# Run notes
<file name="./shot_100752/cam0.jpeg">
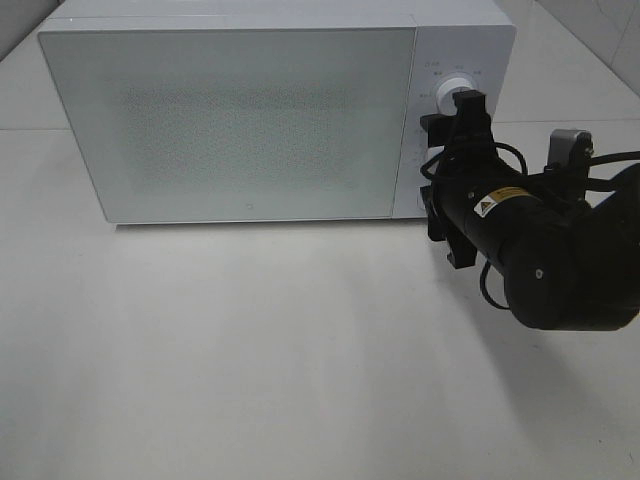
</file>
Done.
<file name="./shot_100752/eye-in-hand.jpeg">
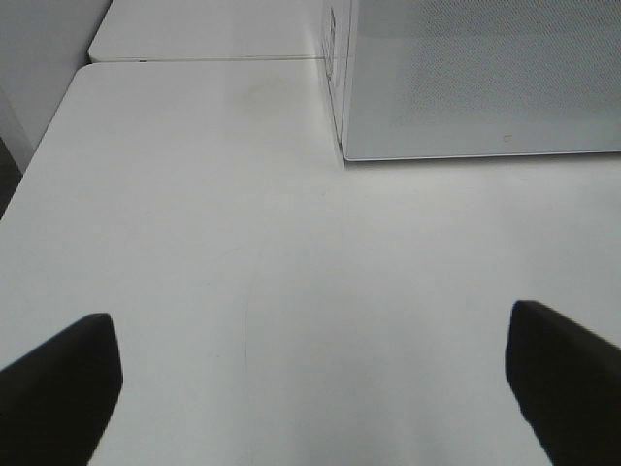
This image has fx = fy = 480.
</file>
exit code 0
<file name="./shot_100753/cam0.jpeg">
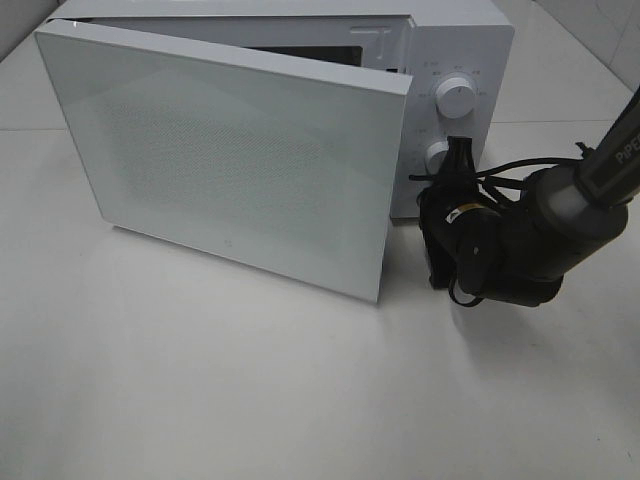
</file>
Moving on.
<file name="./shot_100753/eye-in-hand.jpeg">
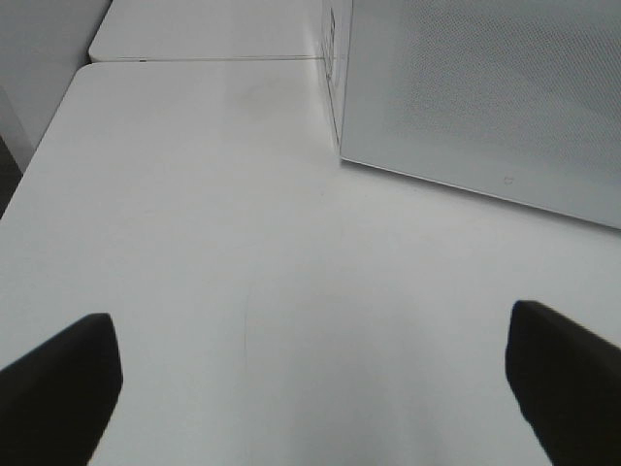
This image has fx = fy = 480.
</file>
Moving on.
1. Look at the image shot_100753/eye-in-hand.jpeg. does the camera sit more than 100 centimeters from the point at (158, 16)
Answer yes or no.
No.
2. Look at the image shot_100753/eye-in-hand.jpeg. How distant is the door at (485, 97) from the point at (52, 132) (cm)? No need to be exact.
My estimate is 49 centimeters.
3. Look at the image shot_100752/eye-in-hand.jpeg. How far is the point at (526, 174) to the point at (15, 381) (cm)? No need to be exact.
Approximately 55 centimeters.
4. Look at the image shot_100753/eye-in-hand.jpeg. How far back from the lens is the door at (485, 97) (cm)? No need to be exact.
Its depth is about 42 centimeters.
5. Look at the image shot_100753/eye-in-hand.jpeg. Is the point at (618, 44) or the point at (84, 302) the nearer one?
The point at (618, 44), it seems.
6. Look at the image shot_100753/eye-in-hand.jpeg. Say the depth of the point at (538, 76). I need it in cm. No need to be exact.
39 centimeters from the camera.
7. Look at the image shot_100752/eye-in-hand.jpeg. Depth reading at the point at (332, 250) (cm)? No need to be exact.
About 46 centimeters.
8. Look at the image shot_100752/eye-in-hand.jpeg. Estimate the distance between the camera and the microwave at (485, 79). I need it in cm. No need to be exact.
47 centimeters, roughly.
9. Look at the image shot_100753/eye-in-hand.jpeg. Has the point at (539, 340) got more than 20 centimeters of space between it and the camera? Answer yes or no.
No.
